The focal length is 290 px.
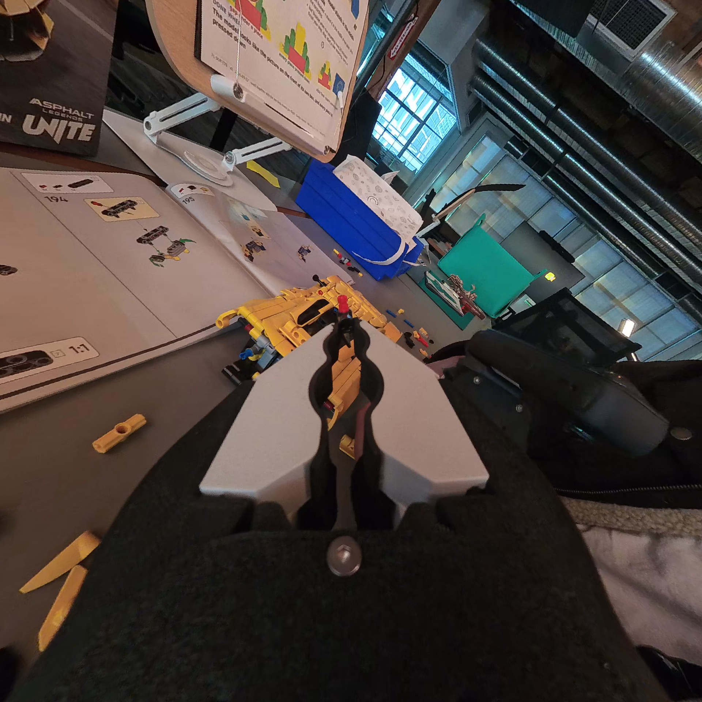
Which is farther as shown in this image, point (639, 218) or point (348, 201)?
point (639, 218)

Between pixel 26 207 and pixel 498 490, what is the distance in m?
0.331

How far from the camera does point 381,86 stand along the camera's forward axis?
3715 mm

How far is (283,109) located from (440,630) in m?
0.501

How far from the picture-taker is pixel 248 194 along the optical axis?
0.506 metres

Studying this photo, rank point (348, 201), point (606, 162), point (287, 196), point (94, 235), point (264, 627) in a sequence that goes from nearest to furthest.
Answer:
point (264, 627), point (94, 235), point (348, 201), point (287, 196), point (606, 162)

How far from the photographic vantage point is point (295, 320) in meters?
0.240

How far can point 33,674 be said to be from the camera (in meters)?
0.041

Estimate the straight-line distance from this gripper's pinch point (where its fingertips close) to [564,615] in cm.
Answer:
12.5

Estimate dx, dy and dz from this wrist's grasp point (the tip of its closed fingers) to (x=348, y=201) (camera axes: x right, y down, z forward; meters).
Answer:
(-0.005, -0.298, 0.462)

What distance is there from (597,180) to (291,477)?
6804mm

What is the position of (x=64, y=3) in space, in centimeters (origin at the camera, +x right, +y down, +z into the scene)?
(-21.1, -25.7, 21.8)

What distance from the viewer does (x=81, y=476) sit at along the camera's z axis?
0.139 m

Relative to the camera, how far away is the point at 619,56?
242.7cm

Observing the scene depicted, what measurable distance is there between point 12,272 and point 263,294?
17.4 centimetres

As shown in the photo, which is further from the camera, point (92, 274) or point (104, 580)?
point (92, 274)

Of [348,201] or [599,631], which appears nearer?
[599,631]

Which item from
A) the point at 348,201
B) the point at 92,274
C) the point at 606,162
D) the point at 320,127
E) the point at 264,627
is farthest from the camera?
the point at 606,162

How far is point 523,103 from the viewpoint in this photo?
4.709 metres

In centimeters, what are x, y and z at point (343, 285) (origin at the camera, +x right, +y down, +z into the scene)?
(-0.9, -7.1, 32.1)

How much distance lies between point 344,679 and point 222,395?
0.201 meters

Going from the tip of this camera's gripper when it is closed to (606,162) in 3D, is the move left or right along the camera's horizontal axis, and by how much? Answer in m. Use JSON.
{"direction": "right", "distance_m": 3.730}

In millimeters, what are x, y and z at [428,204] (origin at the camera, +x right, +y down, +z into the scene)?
(843, -1585, 3195)

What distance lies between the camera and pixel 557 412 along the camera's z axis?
141 mm

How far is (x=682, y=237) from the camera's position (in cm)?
422.2

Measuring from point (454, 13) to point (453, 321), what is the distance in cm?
594.8

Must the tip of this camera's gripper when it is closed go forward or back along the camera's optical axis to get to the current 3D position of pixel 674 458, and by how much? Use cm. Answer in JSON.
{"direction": "forward", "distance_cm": 13.0}
